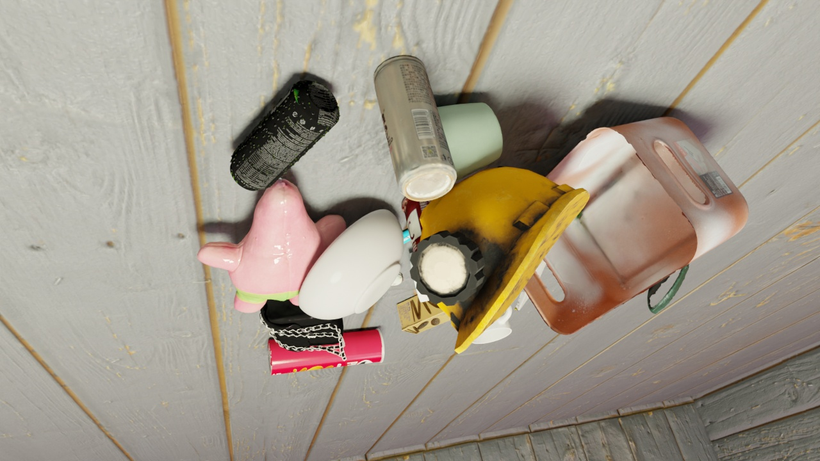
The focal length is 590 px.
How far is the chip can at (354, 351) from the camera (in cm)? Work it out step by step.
Edges: (269, 357), (383, 344)
True size across the line of sight ≈ 22.6 cm
Size in the image = √((383 − 269)² + (357 − 344)²) = 115 px
Distance from the camera = focal length × true size ÷ size in the image = 590 × 22.6 ÷ 115 = 115.9 cm
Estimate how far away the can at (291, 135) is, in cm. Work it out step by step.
Edges: (329, 89), (236, 182)
True size across the line of sight ≈ 13.1 cm
Size in the image = √((329 − 236)² + (182 − 89)²) = 132 px
Distance from the camera = focal length × true size ÷ size in the image = 590 × 13.1 ÷ 132 = 58.6 cm
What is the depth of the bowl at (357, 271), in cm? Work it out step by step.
Edges: (301, 309), (400, 226)
True size across the line of sight ≈ 17.4 cm
Size in the image = √((400 − 301)² + (309 − 226)²) = 129 px
Distance from the camera = focal length × true size ÷ size in the image = 590 × 17.4 ÷ 129 = 79.6 cm
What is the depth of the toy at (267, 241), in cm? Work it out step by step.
Edges: (236, 310), (340, 216)
True size across the line of sight ≈ 17.7 cm
Size in the image = √((340 − 236)² + (310 − 216)²) = 140 px
Distance from the camera = focal length × true size ÷ size in the image = 590 × 17.7 ÷ 140 = 74.6 cm
